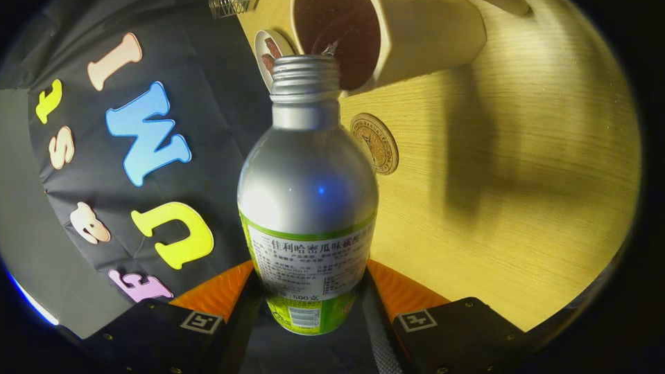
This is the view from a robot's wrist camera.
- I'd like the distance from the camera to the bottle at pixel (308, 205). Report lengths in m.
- 0.078 m.
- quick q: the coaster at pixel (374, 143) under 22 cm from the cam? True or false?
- False.
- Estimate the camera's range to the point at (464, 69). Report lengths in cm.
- 14.3 cm.
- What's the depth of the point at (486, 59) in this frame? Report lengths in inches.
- 4.6 in.
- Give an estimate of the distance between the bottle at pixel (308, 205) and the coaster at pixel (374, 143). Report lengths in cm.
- 26.2 cm.
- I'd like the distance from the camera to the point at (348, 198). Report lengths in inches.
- 3.3 in.
